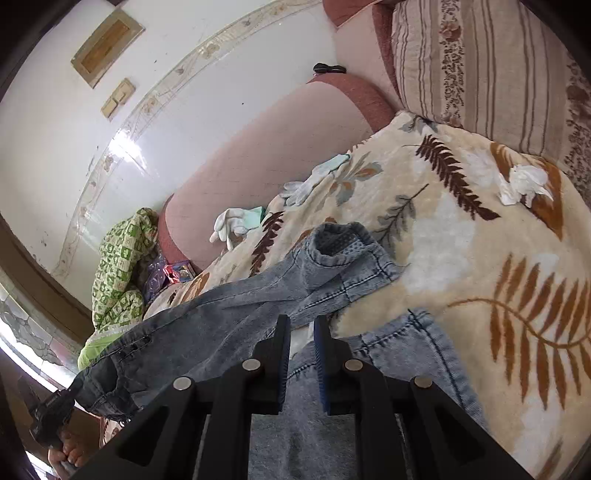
the surface at column 256, row 133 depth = 52.8 cm
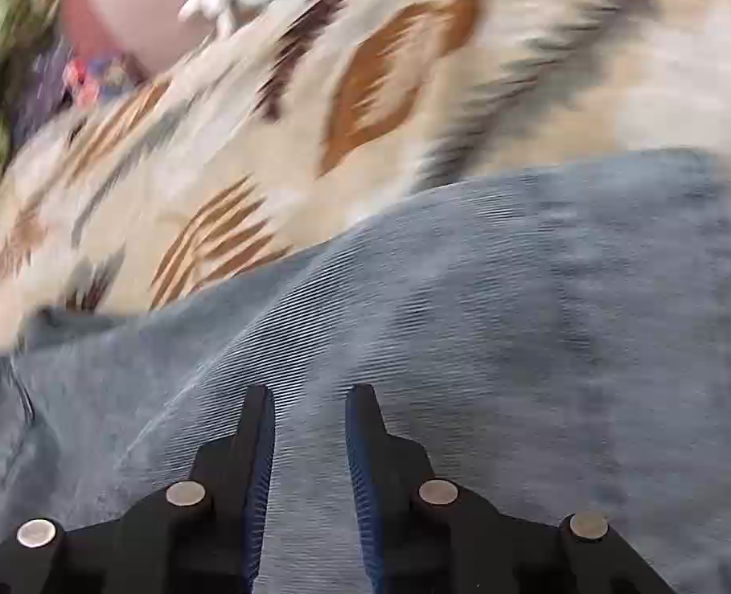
the surface at column 559, row 34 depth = 25.7 cm
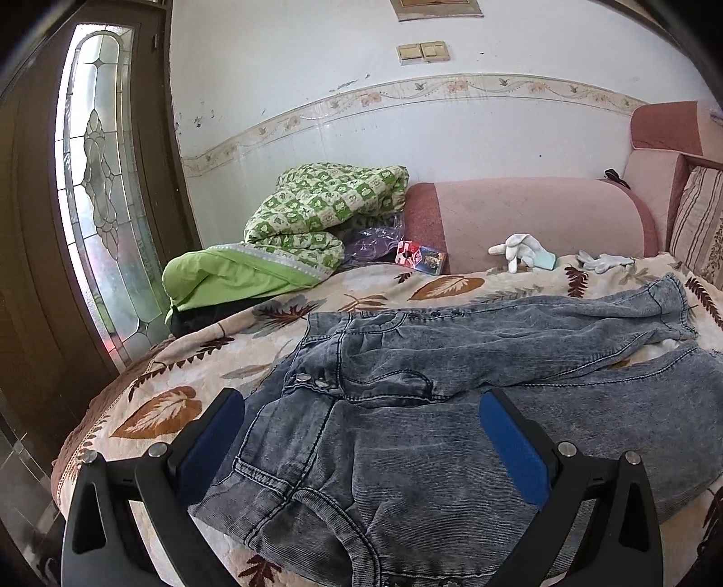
the surface at column 445, row 151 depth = 77.7 cm
